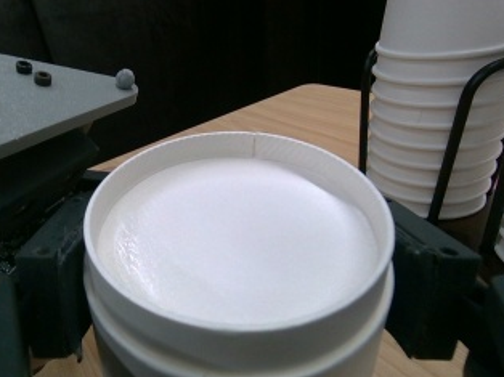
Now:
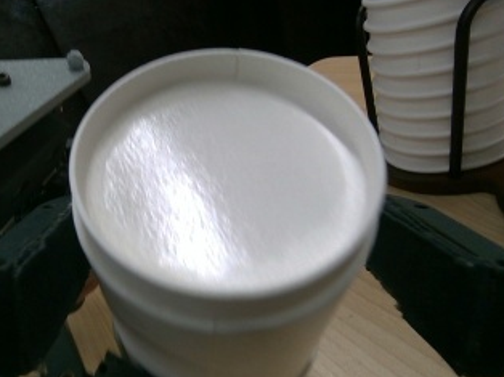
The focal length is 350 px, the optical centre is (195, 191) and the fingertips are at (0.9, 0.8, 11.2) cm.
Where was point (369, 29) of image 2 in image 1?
[377, 74]
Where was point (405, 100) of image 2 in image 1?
[398, 147]
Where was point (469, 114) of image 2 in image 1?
[456, 171]
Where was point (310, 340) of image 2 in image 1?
out of view
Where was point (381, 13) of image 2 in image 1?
[392, 63]
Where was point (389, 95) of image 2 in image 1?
[384, 139]
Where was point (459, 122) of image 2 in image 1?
[446, 176]
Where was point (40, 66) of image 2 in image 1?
[87, 77]
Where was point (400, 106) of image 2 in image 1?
[392, 151]
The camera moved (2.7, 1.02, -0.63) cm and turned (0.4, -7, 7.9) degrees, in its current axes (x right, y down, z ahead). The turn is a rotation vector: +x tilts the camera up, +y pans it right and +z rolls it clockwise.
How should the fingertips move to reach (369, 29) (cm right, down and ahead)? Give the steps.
In image 1: (377, 74)
Lens distortion: small
Corrected for the turn = (377, 74) rotated by (-0.4, 7, -7.9) degrees = (415, 40)
Disparity in x = 415 - 369 = 46 px
Pixels from centre = 415 - 195 = 220 px
Depth = (focal length * move right - pixels from centre * move ahead) / disparity = (350 * 2.7 - 220 * (-0.63)) / 46 = (945 - (-138.6)) / 46 = 1083.6 / 46 = 23.6 cm
Right of the camera: about 11.9 cm
Down from the camera: about -11.0 cm
From the fingertips = (right, down, depth) - fingertips = (11.9, -11.0, 23.6) - (0.9, 0.8, 11.2) = (11.0, -11.8, 12.4) cm
Would the fingertips close on that exact spot? no
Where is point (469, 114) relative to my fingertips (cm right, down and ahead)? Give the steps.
In image 1: (456, 171)
Lens distortion: small
Corrected for the turn = (456, 171) rotated by (-0.4, 7, -7.9) degrees = (523, 129)
Disparity in x = 523 - 469 = 54 px
Pixels from centre = 523 - 195 = 328 px
Depth = (focal length * move right - pixels from centre * move ahead) / disparity = (350 * 2.7 - 328 * (-0.63)) / 54 = (945 - (-206.64)) / 54 = 1151.64 / 54 = 21.3 cm
Right of the camera: about 16.9 cm
Down from the camera: about -4.8 cm
From the fingertips = (right, down, depth) - fingertips = (16.9, -4.8, 21.3) - (0.9, 0.8, 11.2) = (16.0, -5.6, 10.1) cm
Would the fingertips close on that exact spot? no
